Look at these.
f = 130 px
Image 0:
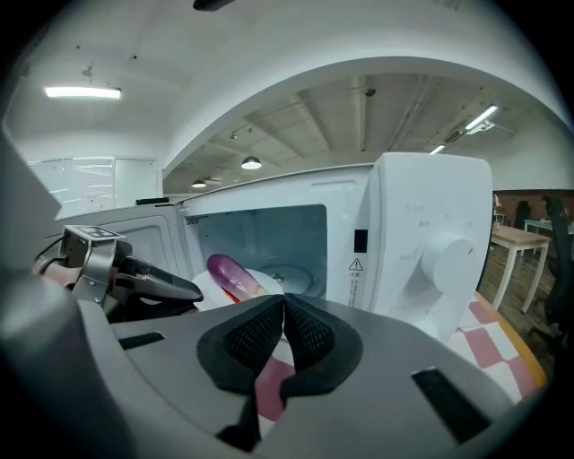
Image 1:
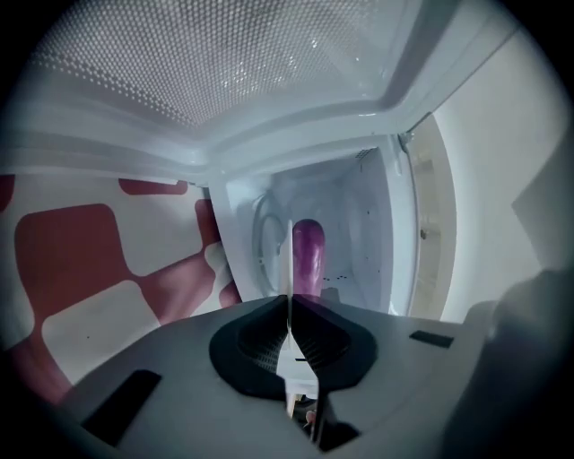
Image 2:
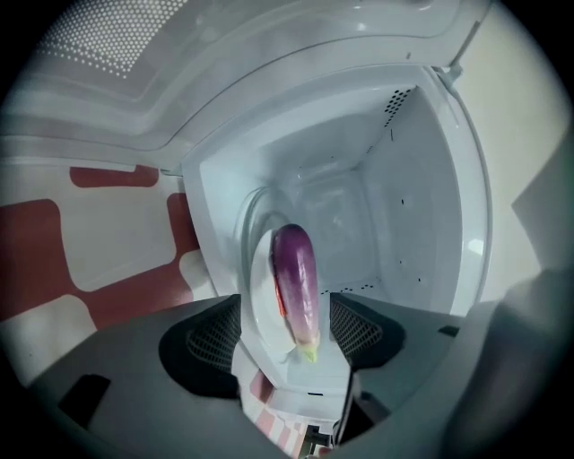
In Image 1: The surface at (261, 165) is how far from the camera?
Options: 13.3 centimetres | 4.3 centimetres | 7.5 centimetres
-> 13.3 centimetres
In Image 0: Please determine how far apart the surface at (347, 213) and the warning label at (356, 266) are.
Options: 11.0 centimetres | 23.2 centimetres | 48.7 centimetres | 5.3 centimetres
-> 5.3 centimetres
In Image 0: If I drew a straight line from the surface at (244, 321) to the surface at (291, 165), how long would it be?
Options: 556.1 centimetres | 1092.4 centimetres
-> 556.1 centimetres
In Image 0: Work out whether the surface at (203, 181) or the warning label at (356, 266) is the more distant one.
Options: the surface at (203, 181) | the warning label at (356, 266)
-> the surface at (203, 181)
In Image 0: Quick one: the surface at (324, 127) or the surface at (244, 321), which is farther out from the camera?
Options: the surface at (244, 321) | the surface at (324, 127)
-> the surface at (324, 127)
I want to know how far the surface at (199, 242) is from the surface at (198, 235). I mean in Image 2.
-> 0.6 centimetres.
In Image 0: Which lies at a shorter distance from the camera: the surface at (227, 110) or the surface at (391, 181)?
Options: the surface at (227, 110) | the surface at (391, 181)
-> the surface at (391, 181)
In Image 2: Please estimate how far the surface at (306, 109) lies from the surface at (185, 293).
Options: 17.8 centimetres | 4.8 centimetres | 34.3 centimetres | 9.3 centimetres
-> 17.8 centimetres
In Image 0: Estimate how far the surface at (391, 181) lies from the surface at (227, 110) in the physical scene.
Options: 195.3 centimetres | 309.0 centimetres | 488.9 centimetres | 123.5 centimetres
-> 195.3 centimetres
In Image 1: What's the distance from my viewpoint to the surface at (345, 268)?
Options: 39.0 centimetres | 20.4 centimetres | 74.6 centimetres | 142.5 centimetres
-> 39.0 centimetres
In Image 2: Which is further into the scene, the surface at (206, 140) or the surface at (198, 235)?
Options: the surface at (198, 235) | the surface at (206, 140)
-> the surface at (198, 235)
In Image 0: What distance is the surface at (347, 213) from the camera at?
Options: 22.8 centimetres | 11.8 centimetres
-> 11.8 centimetres
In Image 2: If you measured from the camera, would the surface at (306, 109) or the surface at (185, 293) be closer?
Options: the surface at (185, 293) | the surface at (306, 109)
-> the surface at (306, 109)
